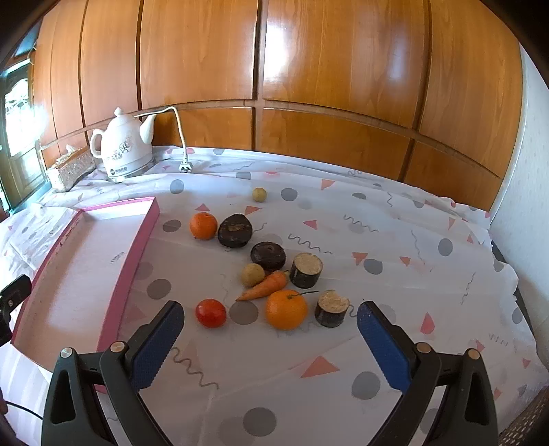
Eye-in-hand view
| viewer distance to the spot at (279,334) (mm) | 194 |
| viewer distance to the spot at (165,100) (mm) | 448 |
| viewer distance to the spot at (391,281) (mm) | 252 |
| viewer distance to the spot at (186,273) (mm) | 242 |
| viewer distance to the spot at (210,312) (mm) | 184 |
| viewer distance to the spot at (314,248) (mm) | 298 |
